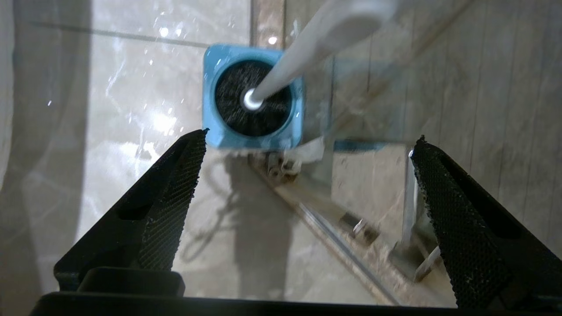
At what distance from the camera does the spot at (26, 227) appear? Answer in cm. Roughly is fine. Return JSON. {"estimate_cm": 39}
how about the spot at (289, 91), is it farther than 20 cm from the camera
Return JSON. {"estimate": true}
depth of the spot at (362, 100)
Answer in cm. Roughly is fine. Return JSON. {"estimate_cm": 50}
Find the distance between the spot at (362, 100) and the spot at (26, 227). Answer in cm. Roughly is fine. Return JSON. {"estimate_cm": 54}
What depth does the camera see the spot at (530, 120) at? Answer in cm. Roughly is fine. Return JSON. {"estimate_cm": 60}
Check whether the distance from the camera to the spot at (93, 29) is below 80 cm. Return JSON. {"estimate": true}
In this photo, does the spot at (46, 188) lie less than 20 cm from the point the shot was taken from? Return JSON. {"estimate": false}
